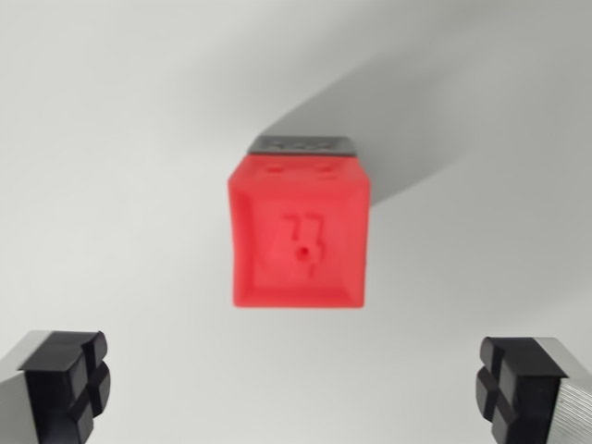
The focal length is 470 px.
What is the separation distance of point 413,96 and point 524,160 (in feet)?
0.253

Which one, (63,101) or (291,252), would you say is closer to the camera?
(291,252)

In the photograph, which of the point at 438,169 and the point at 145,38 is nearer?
the point at 145,38

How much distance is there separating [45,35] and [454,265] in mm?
274

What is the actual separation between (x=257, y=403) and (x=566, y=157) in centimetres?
25.4

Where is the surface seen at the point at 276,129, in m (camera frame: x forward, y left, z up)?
(0.274, 0.016, 0.055)

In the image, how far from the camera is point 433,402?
32.8cm

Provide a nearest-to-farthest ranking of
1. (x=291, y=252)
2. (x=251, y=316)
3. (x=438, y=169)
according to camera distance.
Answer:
(x=291, y=252) → (x=438, y=169) → (x=251, y=316)

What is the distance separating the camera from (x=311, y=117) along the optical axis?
0.893 feet

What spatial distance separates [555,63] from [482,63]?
0.133 ft

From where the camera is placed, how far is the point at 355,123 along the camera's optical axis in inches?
10.75

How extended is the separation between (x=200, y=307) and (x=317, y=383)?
0.096 metres

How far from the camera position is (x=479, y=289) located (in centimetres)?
30.3

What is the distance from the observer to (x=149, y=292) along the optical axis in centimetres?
30.4

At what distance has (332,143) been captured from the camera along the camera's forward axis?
0.262 meters

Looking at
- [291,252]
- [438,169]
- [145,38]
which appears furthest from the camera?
[438,169]

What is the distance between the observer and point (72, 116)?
0.272 meters

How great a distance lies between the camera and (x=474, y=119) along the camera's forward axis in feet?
0.894

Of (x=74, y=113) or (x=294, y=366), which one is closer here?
(x=74, y=113)

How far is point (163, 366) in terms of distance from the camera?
320 mm

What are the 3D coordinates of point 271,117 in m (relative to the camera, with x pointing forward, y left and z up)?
(0.272, 0.018, 0.061)

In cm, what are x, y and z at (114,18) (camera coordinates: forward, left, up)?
(25.7, 10.3, 11.2)

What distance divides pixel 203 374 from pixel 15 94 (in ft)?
0.682
